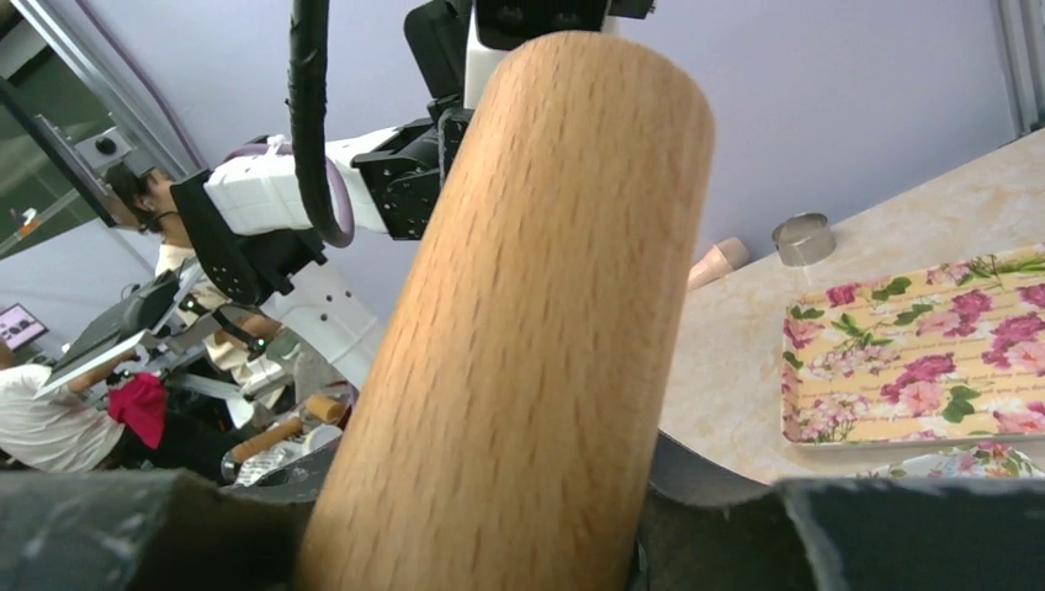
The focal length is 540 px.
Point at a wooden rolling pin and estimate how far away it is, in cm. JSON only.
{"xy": [484, 489], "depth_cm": 7.0}
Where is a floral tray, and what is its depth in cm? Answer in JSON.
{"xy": [912, 363], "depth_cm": 46.4}
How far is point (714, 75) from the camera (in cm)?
68.0
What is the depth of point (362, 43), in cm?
68.2
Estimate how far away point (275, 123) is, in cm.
73.7
